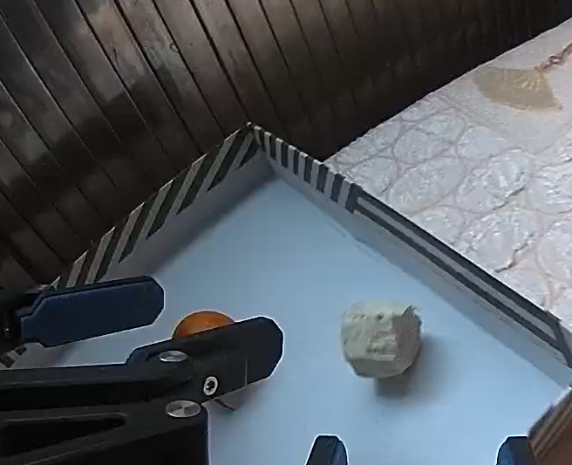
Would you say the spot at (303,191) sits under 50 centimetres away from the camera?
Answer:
Yep
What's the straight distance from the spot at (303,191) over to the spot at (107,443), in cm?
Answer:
roughly 21.1 centimetres
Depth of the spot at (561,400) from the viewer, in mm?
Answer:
It's 129 millimetres away.
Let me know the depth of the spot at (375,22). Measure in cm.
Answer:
About 42.0 centimetres.
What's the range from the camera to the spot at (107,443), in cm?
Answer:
8.5 centimetres or so.
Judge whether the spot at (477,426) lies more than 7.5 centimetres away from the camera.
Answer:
Yep
